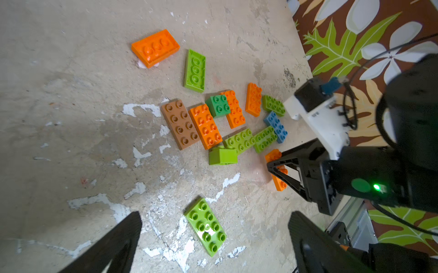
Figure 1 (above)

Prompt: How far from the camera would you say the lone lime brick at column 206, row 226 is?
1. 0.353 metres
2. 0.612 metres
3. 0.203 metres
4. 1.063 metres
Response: 3.

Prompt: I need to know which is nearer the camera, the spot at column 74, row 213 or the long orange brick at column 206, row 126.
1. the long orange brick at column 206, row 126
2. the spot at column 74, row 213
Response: 2.

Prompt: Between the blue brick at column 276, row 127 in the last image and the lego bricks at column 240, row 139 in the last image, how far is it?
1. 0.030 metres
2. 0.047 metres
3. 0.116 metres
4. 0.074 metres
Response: 3.

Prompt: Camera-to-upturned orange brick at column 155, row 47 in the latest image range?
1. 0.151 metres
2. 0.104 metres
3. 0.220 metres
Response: 3.

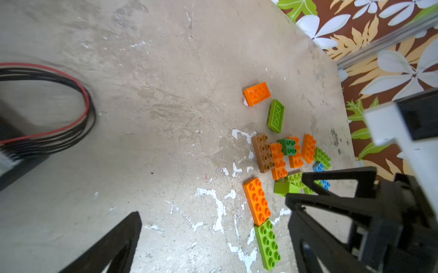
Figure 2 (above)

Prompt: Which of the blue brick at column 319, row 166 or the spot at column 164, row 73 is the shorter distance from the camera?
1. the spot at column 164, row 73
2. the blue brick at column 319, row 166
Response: 1.

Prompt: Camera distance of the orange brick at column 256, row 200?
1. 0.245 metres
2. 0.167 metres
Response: 1.

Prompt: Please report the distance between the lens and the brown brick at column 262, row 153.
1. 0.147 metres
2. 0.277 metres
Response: 2.

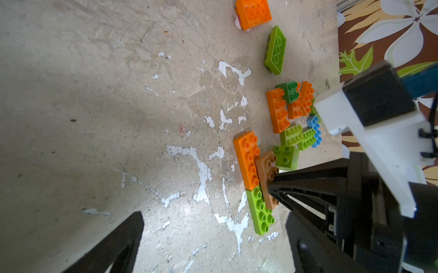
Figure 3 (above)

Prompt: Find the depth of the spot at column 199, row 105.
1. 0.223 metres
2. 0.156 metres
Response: 2.

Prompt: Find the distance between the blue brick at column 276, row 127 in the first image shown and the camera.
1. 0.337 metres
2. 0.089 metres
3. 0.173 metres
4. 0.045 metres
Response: 1.

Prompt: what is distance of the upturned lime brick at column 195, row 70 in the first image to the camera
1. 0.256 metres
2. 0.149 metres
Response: 1.

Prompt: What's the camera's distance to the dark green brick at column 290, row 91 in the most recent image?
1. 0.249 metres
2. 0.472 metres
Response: 1.

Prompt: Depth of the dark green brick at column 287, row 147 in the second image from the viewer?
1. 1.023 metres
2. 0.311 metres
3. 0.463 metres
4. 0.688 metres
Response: 2.

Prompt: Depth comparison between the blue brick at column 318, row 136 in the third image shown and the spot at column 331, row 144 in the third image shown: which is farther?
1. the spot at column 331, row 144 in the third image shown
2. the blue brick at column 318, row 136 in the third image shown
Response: 1.

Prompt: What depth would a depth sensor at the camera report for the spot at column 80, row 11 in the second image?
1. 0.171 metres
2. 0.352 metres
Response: 1.

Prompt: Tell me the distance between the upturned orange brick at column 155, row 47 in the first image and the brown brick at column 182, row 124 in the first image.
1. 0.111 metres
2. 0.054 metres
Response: 1.

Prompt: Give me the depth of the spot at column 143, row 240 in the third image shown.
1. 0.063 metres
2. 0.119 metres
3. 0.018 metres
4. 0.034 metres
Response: 2.

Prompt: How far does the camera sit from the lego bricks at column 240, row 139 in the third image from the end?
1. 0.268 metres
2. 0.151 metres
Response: 1.

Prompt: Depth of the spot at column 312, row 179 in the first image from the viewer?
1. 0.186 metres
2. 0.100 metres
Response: 1.

